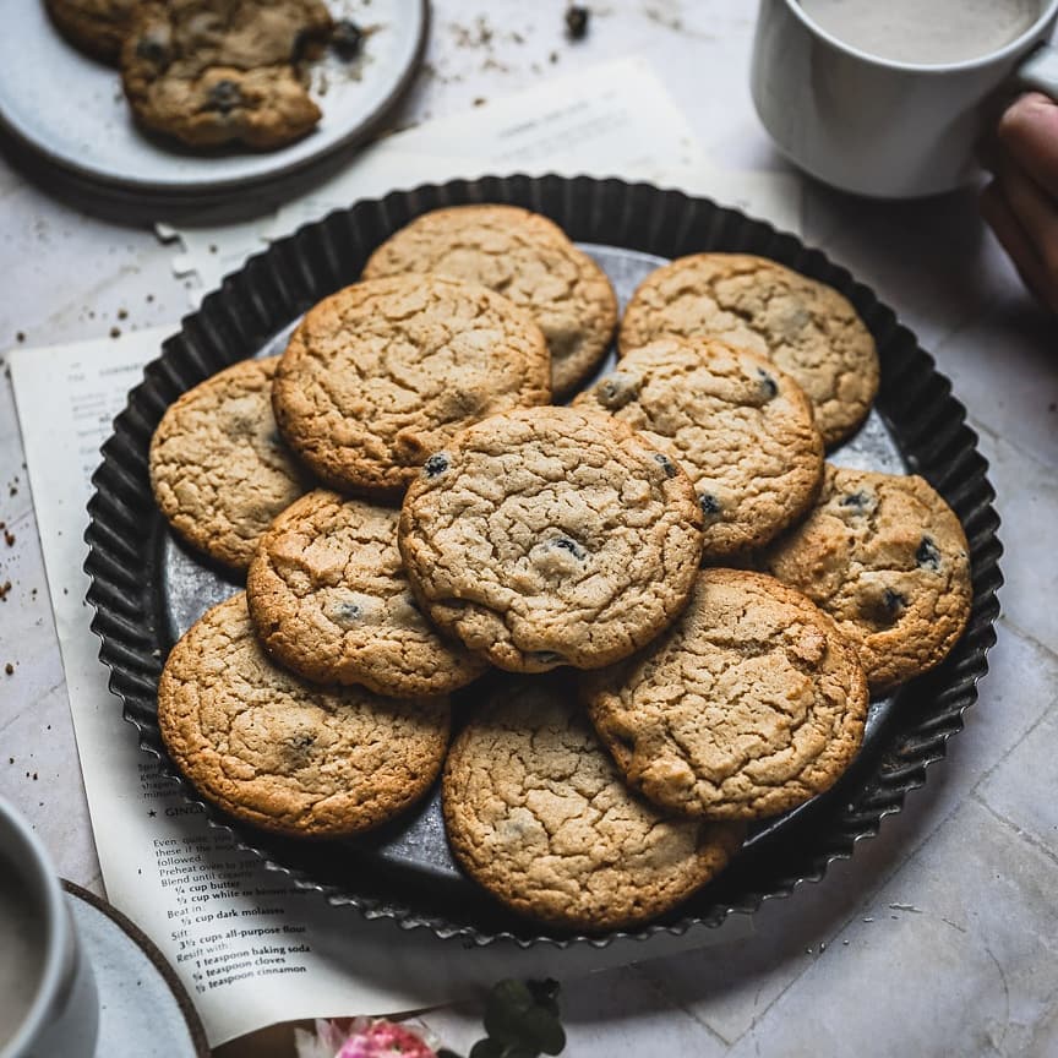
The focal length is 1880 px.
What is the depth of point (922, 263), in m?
0.653
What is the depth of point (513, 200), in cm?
63.0
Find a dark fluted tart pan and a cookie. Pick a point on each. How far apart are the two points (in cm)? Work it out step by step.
Dark fluted tart pan: pixel (416, 844), depth ≈ 52.9 cm
Cookie: pixel (565, 819), depth ≈ 51.4 cm
Offset in the image plane ≈ 4.2 cm
Depth offset = 52.9 - 51.4 = 1.5 cm
Total distance = √(offset in the image plane² + depth offset²) = √(4.2² + 1.5²) = 4.5 cm
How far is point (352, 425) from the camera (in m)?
0.545
